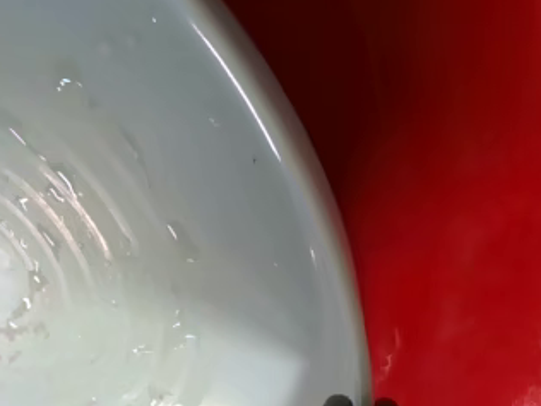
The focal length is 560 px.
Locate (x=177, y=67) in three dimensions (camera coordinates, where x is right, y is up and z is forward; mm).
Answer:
(-14, 21, 91)

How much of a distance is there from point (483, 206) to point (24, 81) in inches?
3.18

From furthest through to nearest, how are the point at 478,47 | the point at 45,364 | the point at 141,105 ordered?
the point at 45,364, the point at 141,105, the point at 478,47

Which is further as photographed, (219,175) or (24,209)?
(24,209)

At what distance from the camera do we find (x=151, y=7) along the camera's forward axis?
0.088m

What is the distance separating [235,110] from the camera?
0.296ft

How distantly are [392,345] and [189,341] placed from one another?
0.043m

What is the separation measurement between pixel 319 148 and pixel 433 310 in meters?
0.036

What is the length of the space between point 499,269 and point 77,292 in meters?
0.086

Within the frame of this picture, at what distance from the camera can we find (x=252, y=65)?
88 mm

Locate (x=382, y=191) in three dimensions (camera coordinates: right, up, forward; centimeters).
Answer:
(1.9, 0.2, 9.0)

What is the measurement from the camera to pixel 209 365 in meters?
0.120

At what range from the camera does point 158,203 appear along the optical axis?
0.344 ft

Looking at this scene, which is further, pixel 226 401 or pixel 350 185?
pixel 226 401

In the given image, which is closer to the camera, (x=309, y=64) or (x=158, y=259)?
(x=309, y=64)

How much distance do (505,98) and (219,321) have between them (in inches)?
2.71

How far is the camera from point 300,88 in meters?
0.088

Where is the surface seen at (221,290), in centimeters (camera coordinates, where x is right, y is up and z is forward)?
(-0.9, -1.7, 10.9)

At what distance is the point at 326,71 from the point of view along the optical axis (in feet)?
0.280

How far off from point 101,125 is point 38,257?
3.8cm

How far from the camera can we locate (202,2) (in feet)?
0.283

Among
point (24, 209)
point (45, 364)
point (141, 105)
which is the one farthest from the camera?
point (45, 364)

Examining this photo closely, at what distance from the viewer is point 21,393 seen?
15.0 centimetres
